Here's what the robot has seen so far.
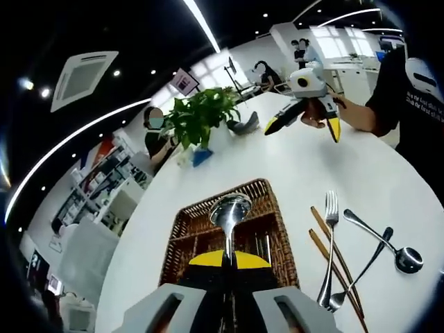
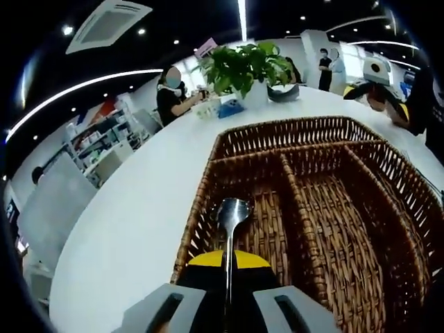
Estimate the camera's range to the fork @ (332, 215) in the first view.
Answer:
20.7 cm.
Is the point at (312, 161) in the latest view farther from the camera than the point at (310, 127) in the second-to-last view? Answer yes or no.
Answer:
No.
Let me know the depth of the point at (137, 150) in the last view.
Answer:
64.3 cm.
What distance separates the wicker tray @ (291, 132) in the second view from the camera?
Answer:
22.2 cm.
